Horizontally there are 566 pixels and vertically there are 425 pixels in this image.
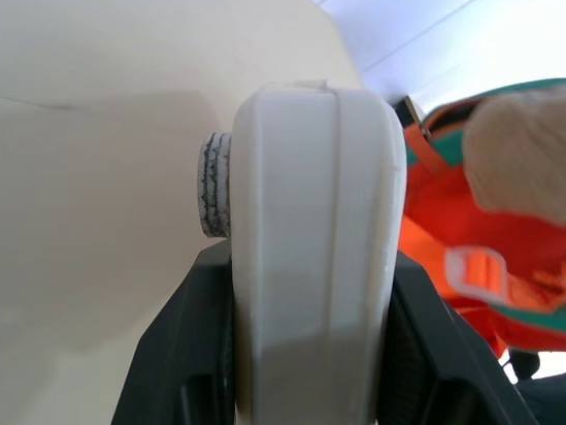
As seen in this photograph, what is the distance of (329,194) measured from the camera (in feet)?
0.211

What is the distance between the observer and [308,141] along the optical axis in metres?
0.065

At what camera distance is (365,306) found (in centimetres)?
6.5

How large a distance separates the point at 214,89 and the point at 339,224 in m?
0.229

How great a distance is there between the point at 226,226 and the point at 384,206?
29 millimetres

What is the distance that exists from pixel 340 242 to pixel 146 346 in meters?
0.033

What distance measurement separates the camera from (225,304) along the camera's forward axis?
0.066 meters

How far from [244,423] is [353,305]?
0.097 feet

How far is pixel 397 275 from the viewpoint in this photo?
0.072 m

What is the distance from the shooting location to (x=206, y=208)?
7.7 cm

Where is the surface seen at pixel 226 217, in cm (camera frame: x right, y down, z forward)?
(-1.0, 0.1, 7.5)

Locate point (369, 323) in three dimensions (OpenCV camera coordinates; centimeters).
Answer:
(1.4, 1.8, 6.6)

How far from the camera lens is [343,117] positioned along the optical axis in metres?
0.066

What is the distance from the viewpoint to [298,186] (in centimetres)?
6.4

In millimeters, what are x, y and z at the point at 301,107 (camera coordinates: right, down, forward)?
(3, -17, 66)

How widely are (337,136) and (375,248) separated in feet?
0.061

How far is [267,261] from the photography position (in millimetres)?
64
